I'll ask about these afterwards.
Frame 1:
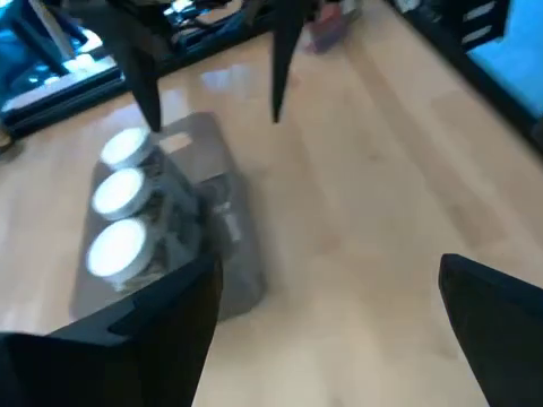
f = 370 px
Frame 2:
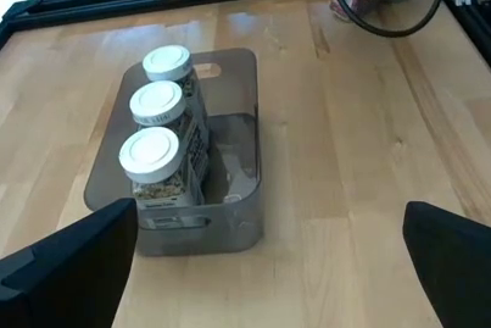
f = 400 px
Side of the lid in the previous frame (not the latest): left.
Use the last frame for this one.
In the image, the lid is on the left.
